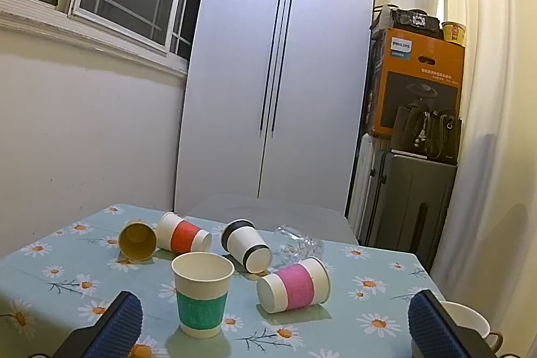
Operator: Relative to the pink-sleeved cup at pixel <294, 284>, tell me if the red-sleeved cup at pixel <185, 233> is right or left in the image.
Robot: left
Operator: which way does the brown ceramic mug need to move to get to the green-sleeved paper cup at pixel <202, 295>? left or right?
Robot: left
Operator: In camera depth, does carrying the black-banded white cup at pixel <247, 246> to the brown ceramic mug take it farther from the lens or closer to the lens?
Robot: closer
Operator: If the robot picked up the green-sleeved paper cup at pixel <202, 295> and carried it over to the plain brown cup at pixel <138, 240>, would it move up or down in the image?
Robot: up
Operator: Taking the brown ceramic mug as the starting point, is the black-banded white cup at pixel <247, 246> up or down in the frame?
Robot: up
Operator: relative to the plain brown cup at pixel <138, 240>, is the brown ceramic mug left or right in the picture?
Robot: right
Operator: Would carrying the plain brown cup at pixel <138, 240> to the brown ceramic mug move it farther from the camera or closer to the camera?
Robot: closer
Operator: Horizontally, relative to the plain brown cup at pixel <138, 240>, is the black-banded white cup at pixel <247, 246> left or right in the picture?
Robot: right
